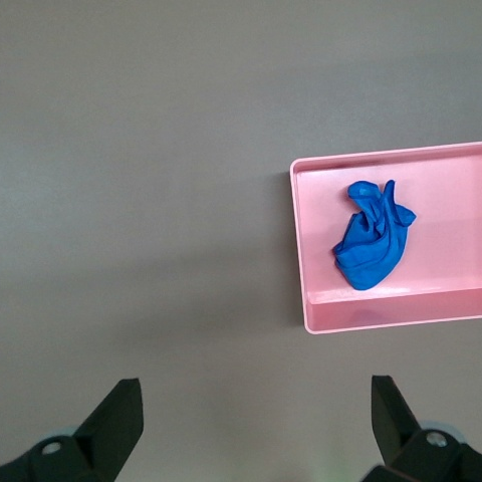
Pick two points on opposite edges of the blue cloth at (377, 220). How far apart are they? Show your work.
True size ≈ 17.0 cm
Edges: (361, 289), (386, 183)
Apparent size = sqrt((386 - 361)^2 + (289 - 183)^2) = 109 px
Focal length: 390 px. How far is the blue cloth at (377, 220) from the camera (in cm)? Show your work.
Distance from the camera = focal length * true size / apparent size = 390 * 17.0 / 109 = 60.8 cm
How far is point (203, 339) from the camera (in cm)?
65.0
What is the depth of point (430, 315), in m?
0.559
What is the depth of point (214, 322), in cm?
64.4
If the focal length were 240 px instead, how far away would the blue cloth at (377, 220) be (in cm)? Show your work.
Distance from the camera = focal length * true size / apparent size = 240 * 17.0 / 109 = 37.4 cm
